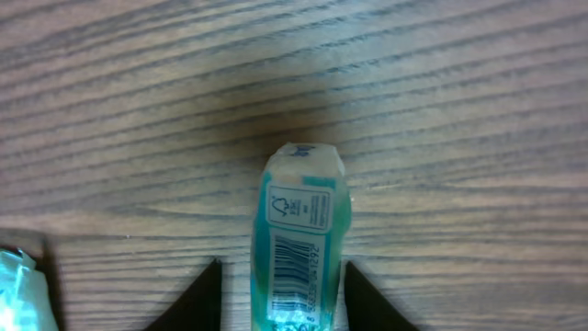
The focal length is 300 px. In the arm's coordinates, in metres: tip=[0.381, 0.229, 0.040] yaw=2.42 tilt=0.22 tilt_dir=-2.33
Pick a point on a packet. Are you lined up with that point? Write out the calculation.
Packet: pixel (303, 220)
Going straight down, the gripper lands at: (290, 273)
Gap right in the image ≈ 0.004 m
Gap up in the image ≈ 0.023 m
Image right, in the arm's axes = (cos(yaw), sin(yaw)) = (cos(2.42), sin(2.42)) = (-0.751, 0.661)
Image up, in the arm's axes = (-sin(yaw), cos(yaw)) = (-0.661, -0.751)
Move = gap right × image right + gap up × image up = 0.004 × (-0.751, 0.661) + 0.023 × (-0.661, -0.751) = (-0.018, -0.015) m
Goal = tip + move = (0.381, 0.229) + (-0.018, -0.015) = (0.363, 0.214) m
Distance to move = √((-0.018)² + (-0.015)²) = 0.023 m
Lined up (within 0.02 m)? 0.023 ≥ 0.02, so no
